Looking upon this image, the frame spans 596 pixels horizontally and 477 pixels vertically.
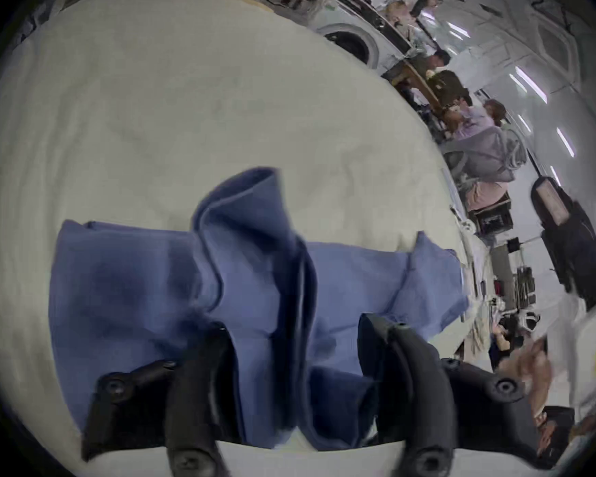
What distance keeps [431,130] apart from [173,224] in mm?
1643

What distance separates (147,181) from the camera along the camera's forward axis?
0.337 ft

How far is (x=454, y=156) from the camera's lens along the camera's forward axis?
3.191ft

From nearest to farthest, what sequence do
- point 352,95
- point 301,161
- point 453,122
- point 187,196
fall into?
1. point 187,196
2. point 301,161
3. point 352,95
4. point 453,122

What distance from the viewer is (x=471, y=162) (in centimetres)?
89.3

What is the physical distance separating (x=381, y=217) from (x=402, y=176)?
0.491 ft

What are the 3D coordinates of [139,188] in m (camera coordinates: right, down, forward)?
(-0.106, -0.032, 0.099)

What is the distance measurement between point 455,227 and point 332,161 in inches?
20.92

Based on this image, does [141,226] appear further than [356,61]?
No

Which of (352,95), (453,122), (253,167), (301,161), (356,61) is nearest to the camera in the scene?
(253,167)

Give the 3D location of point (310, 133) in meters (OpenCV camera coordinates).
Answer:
(0.014, -0.122, 0.204)

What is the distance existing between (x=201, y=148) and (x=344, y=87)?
353mm

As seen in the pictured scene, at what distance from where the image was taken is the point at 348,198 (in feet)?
0.677

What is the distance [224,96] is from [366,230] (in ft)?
0.687

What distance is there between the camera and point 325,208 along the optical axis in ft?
0.601

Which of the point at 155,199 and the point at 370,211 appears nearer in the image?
the point at 155,199

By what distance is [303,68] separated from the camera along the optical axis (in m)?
0.255

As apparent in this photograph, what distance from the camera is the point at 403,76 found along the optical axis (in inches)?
34.20

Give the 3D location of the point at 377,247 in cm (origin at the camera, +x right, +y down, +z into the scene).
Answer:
(9.2, 1.1, 21.3)

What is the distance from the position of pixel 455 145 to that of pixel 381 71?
702 mm

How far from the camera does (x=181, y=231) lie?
0.355 feet

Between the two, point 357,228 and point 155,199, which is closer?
point 155,199

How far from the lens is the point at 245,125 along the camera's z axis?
0.157m
